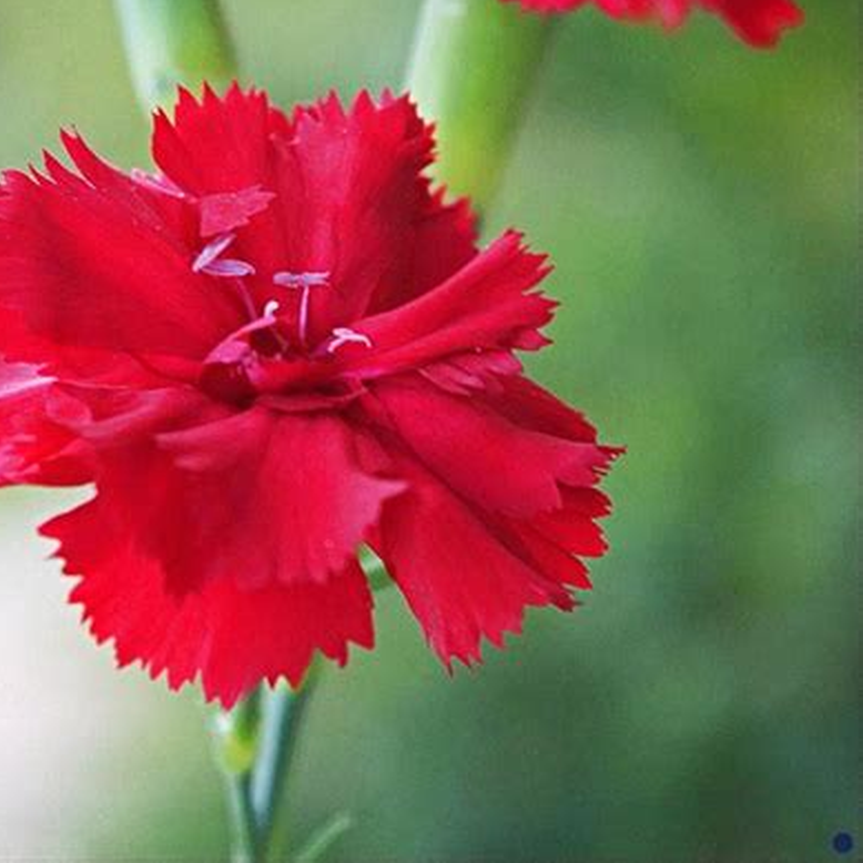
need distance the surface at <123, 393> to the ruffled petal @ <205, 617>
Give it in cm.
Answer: 1.5 centimetres
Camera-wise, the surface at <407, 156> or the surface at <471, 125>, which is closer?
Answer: the surface at <407, 156>
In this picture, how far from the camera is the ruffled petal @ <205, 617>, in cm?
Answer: 15.6 centimetres
